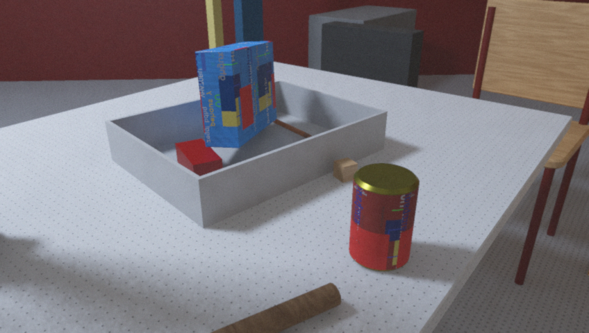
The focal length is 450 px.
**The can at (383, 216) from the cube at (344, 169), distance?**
I'd say 23.5 cm.

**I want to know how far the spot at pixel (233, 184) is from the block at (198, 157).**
roughly 13.4 cm

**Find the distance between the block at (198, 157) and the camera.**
It's 72.9 cm away.

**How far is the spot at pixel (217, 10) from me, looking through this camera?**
It's 221.1 cm away.

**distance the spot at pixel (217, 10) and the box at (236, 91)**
roughly 164.2 cm

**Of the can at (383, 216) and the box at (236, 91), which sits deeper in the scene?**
The box.

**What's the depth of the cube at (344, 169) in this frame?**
The camera is 72.3 cm from the cube at (344, 169).

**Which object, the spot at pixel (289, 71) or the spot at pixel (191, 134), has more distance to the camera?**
The spot at pixel (289, 71), by depth.

